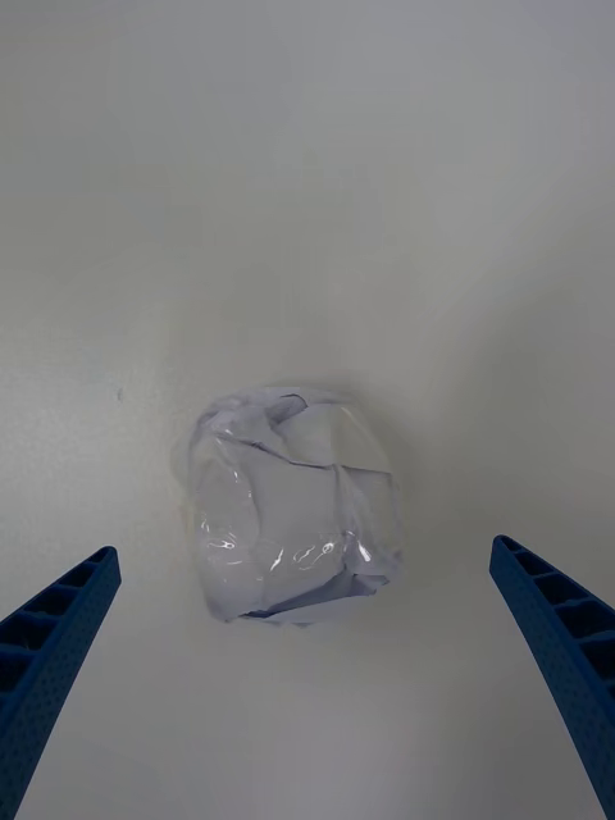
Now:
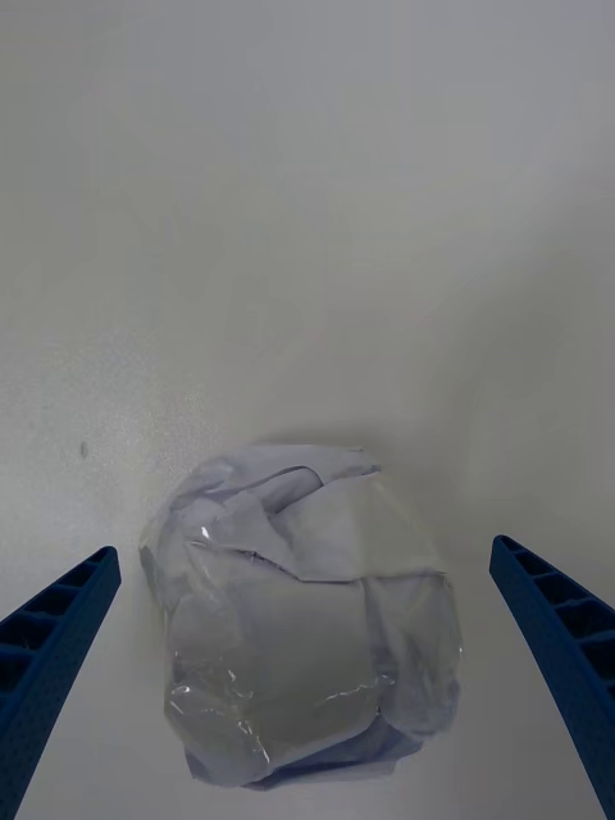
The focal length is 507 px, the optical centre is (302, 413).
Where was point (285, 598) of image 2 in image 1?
[280, 474]
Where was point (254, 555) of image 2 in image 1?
[260, 446]
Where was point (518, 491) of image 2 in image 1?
[460, 435]
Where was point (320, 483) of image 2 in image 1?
[306, 405]
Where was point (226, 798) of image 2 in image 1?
[227, 674]
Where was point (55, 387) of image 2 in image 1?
[99, 346]
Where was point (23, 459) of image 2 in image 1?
[73, 401]
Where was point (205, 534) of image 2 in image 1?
[226, 431]
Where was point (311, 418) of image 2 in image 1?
[300, 374]
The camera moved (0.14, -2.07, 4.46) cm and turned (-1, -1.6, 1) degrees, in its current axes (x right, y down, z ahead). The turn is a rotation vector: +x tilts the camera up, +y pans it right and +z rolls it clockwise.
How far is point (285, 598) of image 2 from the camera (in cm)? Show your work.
Match in image 1: (280, 474)
Lens distortion: small
Without the rotation = (280, 474) rotated by (1, 1.6, -1) degrees = (295, 465)
Parallax in y = 465 - 598 = -133 px
Pixels from centre = 465 - 413 = 52 px
Depth = (focal length * move down - pixels from centre * move ahead) / parallax = (507 * (-2.07) - 52 * 4.46) / (-133) = (-1049.49 - 231.92) / (-133) = -1281.41 / (-133) = 9.6 cm
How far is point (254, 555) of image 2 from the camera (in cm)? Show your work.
Match in image 1: (260, 446)
Lens distortion: small
Without the rotation = (260, 446) rotated by (1, 1.6, -1) degrees = (275, 438)
Parallax in y = 438 - 555 = -117 px
Pixels from centre = 438 - 413 = 25 px
Depth = (focal length * move down - pixels from centre * move ahead) / parallax = (507 * (-2.07) - 25 * 4.46) / (-117) = (-1049.49 - 111.5) / (-117) = -1160.99 / (-117) = 9.9 cm
